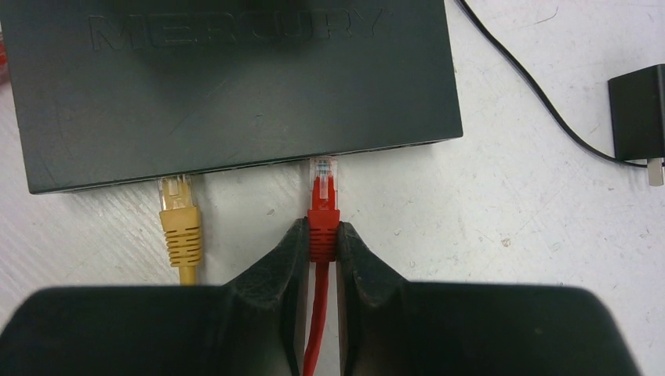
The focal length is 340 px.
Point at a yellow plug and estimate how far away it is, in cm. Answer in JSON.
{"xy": [179, 215], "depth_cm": 12.5}
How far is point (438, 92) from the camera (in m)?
0.14
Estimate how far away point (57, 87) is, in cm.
10.9
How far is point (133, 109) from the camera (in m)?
0.11
